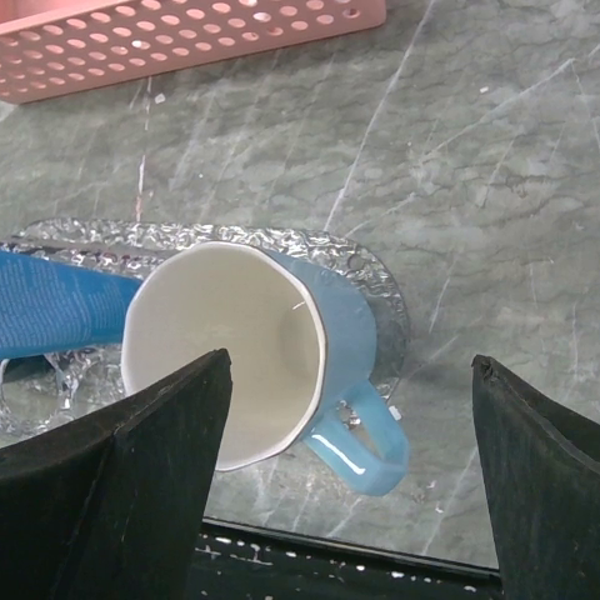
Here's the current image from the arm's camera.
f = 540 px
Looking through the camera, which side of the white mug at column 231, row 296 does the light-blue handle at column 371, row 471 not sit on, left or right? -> left
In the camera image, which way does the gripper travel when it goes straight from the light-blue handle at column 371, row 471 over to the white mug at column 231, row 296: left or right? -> left
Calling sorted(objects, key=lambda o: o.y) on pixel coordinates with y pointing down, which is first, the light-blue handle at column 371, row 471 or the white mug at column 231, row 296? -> the white mug
